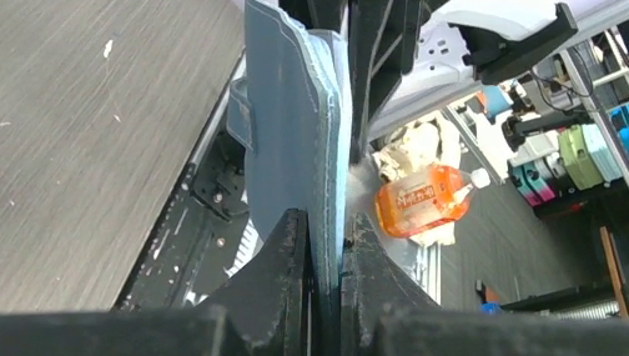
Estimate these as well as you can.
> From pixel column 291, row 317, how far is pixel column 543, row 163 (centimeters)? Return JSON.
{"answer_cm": 526.6}
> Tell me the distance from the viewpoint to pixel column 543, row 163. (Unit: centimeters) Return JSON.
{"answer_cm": 489.5}
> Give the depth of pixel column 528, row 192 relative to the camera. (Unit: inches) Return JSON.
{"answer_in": 200.7}
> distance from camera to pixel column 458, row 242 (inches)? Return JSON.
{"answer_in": 138.2}
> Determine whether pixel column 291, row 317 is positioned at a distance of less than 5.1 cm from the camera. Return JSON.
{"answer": false}
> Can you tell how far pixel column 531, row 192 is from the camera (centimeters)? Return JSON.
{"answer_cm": 509.1}
